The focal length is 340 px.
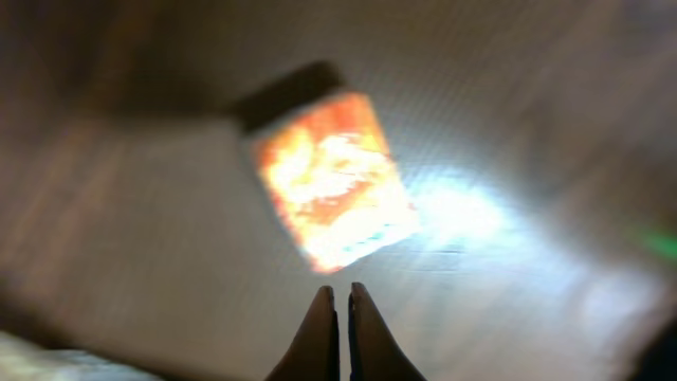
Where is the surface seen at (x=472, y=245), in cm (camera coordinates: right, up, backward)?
(8.2, -3.3, -20.4)

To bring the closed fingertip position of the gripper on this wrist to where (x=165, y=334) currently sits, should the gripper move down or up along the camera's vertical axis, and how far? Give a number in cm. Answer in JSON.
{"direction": "down", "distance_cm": 4.9}

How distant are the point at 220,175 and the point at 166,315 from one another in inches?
3.52

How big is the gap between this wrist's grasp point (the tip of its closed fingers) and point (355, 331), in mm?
27

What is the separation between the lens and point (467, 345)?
230 mm

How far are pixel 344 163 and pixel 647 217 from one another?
0.675 feet

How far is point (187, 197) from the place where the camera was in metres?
0.17

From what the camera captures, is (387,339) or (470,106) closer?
(387,339)

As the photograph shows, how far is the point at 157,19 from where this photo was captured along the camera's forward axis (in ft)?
0.48

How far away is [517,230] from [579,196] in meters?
0.04

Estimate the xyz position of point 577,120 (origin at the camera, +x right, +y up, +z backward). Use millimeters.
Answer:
(134, 38, -188)

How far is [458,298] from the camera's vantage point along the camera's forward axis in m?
0.22

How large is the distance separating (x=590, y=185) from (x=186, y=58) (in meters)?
0.23

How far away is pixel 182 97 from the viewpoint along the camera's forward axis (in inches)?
6.16

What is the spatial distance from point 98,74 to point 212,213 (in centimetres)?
7.9

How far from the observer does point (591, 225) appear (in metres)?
0.21

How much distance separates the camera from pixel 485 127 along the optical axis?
182 mm

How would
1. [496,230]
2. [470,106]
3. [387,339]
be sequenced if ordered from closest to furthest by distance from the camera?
[387,339] < [470,106] < [496,230]

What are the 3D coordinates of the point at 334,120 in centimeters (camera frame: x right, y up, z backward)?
(0.0, 3.2, -15.8)

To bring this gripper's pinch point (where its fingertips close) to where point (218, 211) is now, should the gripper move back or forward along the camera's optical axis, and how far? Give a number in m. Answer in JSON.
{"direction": "forward", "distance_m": 0.081}

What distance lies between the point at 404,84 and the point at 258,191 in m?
0.09

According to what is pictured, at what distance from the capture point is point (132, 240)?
175 mm

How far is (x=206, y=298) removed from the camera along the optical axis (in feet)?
0.63

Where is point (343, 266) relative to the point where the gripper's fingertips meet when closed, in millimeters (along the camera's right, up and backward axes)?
(5, -9, -102)

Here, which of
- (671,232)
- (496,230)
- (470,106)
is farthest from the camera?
(671,232)

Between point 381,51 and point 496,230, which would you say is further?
point 496,230

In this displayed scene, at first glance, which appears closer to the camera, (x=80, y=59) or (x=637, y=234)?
(x=80, y=59)
